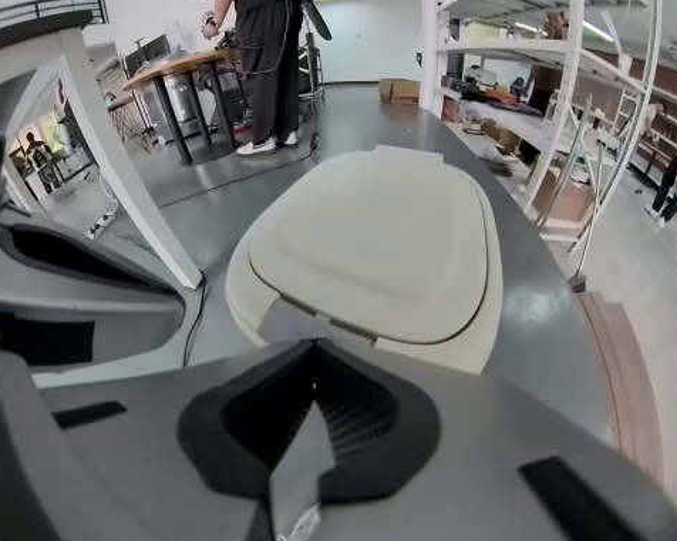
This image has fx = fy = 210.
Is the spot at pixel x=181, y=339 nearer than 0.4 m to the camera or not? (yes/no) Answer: no
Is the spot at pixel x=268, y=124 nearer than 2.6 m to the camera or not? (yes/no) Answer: yes
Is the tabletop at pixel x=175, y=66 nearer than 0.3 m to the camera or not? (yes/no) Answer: no
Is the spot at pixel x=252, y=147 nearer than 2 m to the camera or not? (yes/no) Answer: yes
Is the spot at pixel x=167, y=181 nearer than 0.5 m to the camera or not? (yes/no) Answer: no
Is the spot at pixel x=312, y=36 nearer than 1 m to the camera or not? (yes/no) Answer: no
